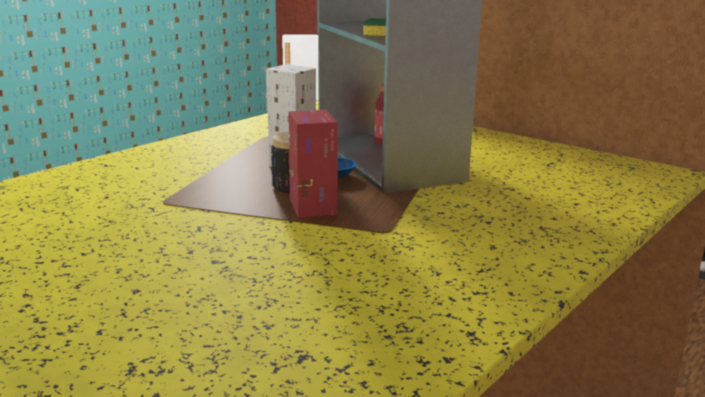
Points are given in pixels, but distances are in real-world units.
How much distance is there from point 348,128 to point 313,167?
475 mm

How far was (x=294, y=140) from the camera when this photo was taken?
120.6cm

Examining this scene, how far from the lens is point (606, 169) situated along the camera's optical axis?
1502 mm

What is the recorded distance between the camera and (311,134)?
1183mm

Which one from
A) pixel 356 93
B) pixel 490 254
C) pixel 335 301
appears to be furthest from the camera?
pixel 356 93

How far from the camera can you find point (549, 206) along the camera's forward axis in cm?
129.9

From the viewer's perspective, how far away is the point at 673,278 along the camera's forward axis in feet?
5.277

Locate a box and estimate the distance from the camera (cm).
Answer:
(313, 163), 120.1 cm

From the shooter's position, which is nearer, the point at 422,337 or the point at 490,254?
the point at 422,337

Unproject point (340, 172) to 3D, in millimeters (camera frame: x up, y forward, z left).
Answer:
(49, 1399, 24)

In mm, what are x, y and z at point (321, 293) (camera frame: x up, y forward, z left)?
(-128, 983, 42)

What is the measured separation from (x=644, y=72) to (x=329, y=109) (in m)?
0.679

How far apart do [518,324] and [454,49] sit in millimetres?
580

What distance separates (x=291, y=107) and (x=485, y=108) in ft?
1.941

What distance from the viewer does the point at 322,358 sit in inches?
32.94

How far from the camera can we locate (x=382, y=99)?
1.582 m

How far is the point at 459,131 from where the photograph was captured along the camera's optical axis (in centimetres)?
136.6

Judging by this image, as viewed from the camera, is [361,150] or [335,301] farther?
[361,150]
